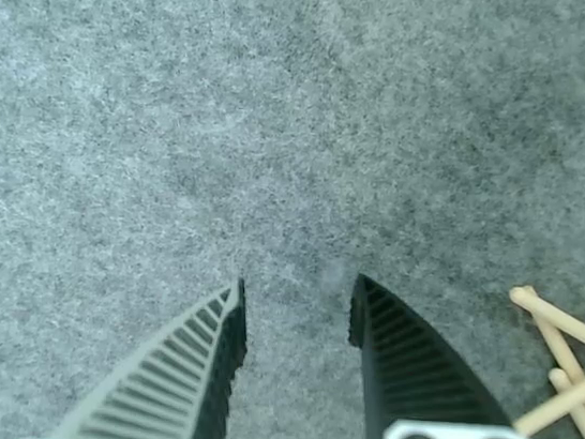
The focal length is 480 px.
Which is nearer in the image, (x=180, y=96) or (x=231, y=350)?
(x=231, y=350)

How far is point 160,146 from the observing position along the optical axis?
6.28 inches

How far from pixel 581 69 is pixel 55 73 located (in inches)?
6.84

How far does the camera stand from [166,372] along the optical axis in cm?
9.3

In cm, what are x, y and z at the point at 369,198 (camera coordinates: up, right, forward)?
(0.7, 2.6, 16.5)

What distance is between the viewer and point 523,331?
172mm

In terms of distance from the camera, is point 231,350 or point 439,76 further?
point 439,76

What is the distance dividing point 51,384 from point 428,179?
146mm

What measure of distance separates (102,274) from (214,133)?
6.1 cm

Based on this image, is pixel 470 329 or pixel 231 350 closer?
pixel 231 350

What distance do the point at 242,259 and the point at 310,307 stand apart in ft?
0.094

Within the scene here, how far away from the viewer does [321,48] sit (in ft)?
0.522

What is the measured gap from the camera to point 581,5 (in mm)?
162

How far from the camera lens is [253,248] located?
16.4cm

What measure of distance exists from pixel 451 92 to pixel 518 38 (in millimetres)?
28

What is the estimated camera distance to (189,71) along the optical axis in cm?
15.8

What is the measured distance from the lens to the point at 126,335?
164 mm

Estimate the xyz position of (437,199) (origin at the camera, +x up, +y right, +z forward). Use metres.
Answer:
(0.007, 0.049, 0.166)

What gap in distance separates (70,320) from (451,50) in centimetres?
15.6

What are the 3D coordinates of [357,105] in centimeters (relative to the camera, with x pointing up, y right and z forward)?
(3.8, 2.2, 16.2)

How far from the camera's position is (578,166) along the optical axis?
16.7 cm
